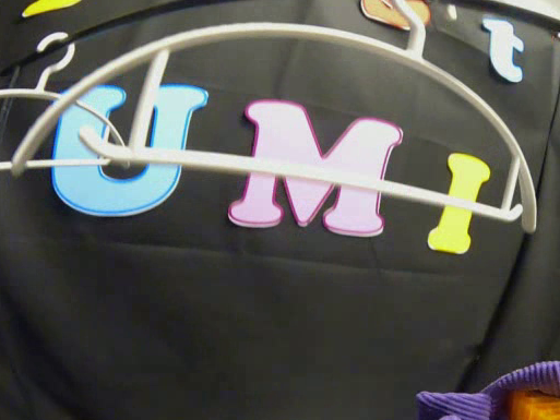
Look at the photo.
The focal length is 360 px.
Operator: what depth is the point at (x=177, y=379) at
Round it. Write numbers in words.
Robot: Seventy-one centimetres
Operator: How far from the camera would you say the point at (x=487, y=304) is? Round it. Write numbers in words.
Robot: Eighty-nine centimetres
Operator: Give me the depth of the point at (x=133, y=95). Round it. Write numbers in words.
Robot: Sixty-eight centimetres
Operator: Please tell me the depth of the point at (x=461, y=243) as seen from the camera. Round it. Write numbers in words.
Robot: Eighty-five centimetres
